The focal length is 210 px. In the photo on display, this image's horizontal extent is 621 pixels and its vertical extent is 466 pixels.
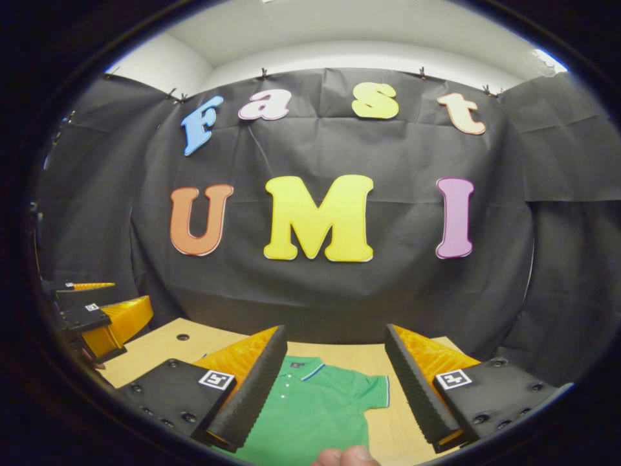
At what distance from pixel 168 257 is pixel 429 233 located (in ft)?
3.264

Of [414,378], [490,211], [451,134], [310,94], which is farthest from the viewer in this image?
[310,94]

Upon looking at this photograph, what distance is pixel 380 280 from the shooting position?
61.3 cm

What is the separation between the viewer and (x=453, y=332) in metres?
0.572

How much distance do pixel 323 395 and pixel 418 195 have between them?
0.724 metres

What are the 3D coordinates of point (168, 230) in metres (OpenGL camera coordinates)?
(-0.602, 0.016, -0.733)

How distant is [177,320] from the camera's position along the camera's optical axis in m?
0.705

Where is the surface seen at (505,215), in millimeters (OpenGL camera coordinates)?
(746, 86, -541)

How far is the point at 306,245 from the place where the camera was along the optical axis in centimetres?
65.9

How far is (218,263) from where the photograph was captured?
27.28 inches

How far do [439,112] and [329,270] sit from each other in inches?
35.11

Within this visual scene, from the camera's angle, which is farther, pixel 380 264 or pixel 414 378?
pixel 380 264

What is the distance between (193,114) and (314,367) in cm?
131.0

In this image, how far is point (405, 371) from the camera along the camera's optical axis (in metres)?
0.077

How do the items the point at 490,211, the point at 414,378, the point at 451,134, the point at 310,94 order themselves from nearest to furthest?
1. the point at 414,378
2. the point at 490,211
3. the point at 451,134
4. the point at 310,94

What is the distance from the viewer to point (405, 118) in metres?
0.666

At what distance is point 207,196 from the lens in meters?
0.718

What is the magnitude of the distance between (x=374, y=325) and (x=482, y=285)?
0.445 m

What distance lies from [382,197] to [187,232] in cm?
72.8

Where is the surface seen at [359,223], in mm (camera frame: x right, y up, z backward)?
(154, 34, -642)

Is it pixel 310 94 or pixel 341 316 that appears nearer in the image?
pixel 341 316

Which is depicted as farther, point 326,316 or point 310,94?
point 310,94

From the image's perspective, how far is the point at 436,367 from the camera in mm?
66
